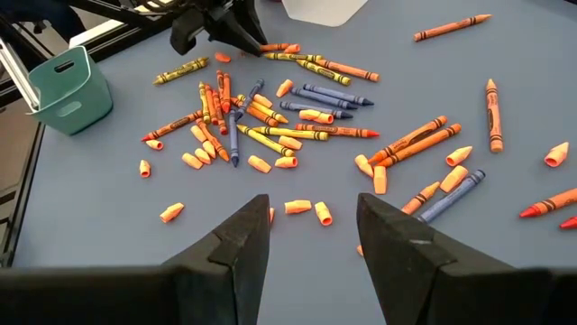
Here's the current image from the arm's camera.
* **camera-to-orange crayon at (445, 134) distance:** 10.9 in.
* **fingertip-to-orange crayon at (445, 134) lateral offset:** Right 5.5 in.
